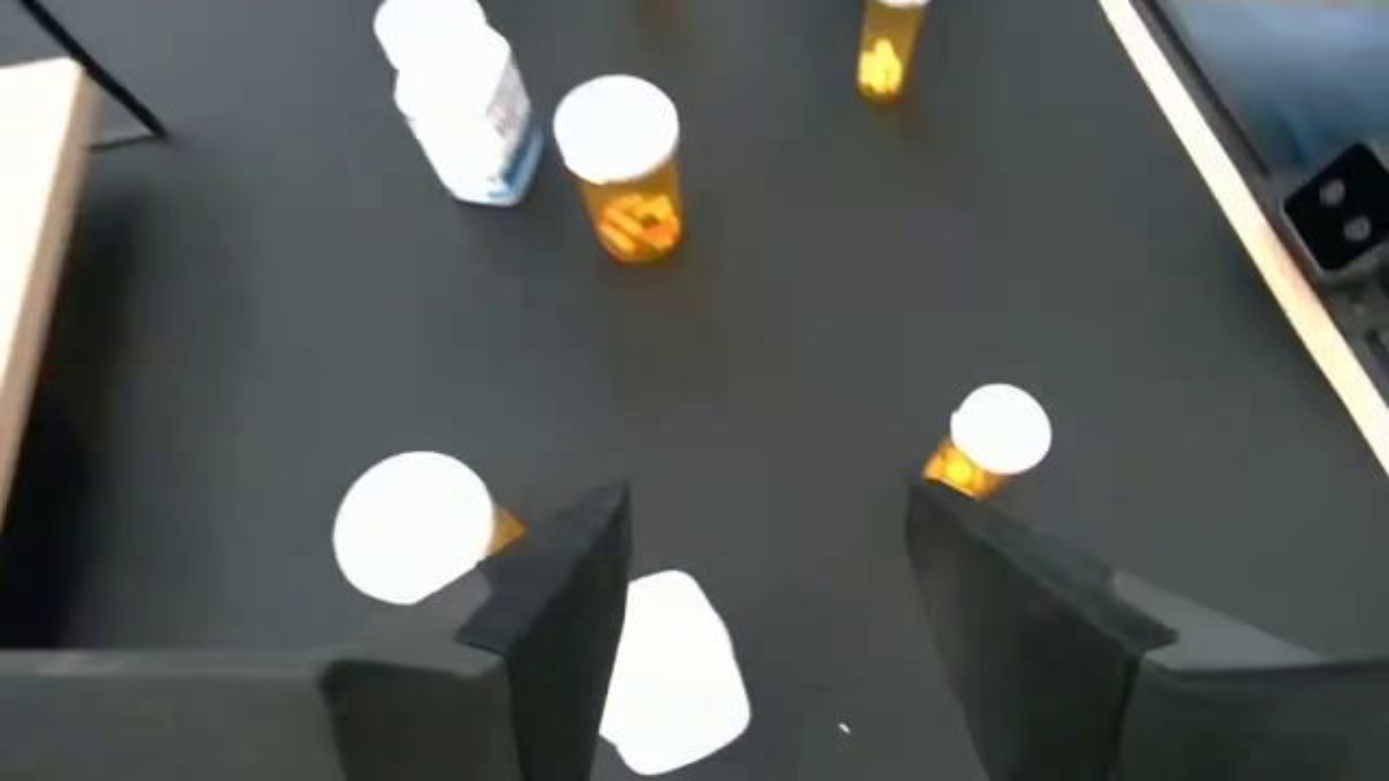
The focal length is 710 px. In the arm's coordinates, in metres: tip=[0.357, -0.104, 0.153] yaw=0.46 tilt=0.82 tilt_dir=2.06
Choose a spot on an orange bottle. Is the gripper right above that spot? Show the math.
Orange bottle: pixel (415, 521)
Where the gripper would land: (747, 652)
Error right in the image ≈ -0.099 m
Error up in the image ≈ 0.029 m
Image right, in the arm's axes = (cos(yaw), sin(yaw)) = (cos(0.46), sin(0.46)) = (0.896, 0.444)
Image up, in the arm's axes = (-sin(yaw), cos(yaw)) = (-0.444, 0.896)
Move = error right × image right + error up × image up = -0.099 × (0.896, 0.444) + 0.029 × (-0.444, 0.896) = (-0.102, -0.018) m
New position = tip + move = (0.357, -0.104) + (-0.102, -0.018) = (0.255, -0.122) m
Distance to move = √((-0.102)² + (-0.018)²) = 0.104 m
Lined up (within 0.02 m)? 0.104 ≥ 0.02, so no
